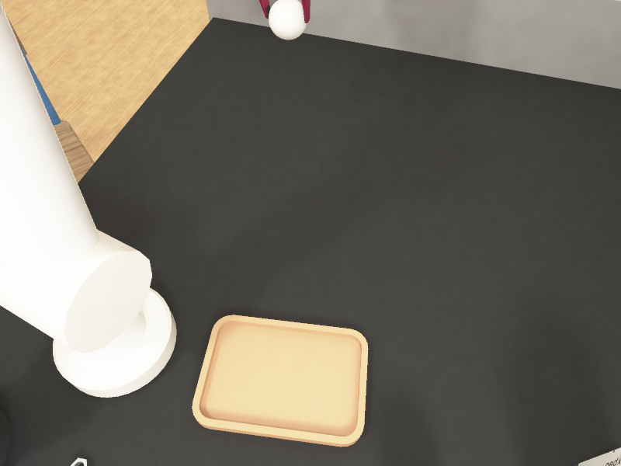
est. distance the tray at (283, 380) to pixel (84, 335) = 9.0in
farther object (pixel (478, 449) | the ball at (287, 19)) = the ball at (287, 19)
nearer of pixel (194, 67) and pixel (220, 341) = pixel (220, 341)
closer to viewer pixel (522, 367) vs pixel (84, 335) = pixel (84, 335)
the tray at (283, 380) depth = 21.0in
pixel (353, 372) camera distance = 21.3in
pixel (33, 339) observed depth = 22.2in
3D dist the ball at (287, 19) to pixel (353, 372) = 17.8in
